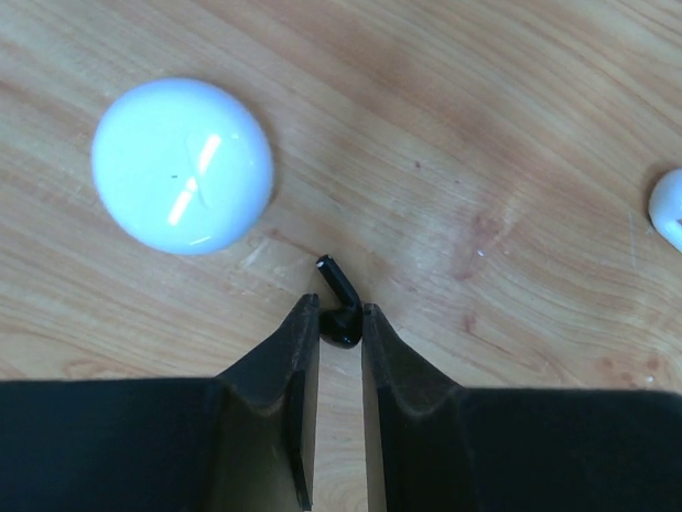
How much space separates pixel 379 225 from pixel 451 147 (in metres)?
0.03

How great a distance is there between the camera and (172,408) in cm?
3.3

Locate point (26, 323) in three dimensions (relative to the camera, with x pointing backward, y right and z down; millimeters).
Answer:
(-150, -110, 24)

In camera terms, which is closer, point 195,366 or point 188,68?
point 188,68

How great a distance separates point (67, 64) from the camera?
0.12 metres

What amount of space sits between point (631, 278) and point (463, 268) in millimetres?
63

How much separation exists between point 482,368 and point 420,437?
0.421ft

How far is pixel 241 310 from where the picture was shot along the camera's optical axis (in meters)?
0.15

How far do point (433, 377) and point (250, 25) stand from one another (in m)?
0.11

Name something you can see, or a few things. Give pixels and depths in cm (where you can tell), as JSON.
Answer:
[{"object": "white round case", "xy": [183, 166], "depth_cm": 11.5}, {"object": "white earbud", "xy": [673, 204]}, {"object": "tiny black earbud", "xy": [335, 279], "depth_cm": 14.5}]

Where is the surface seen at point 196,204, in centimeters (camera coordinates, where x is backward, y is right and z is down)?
(-11.9, -4.0, -1.4)

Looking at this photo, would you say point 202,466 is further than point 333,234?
No

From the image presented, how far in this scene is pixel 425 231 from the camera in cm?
14.5

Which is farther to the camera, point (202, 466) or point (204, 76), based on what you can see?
point (204, 76)

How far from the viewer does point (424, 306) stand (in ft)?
0.50

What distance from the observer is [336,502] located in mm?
182

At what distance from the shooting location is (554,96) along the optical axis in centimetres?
13.2

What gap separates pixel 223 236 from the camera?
125 mm
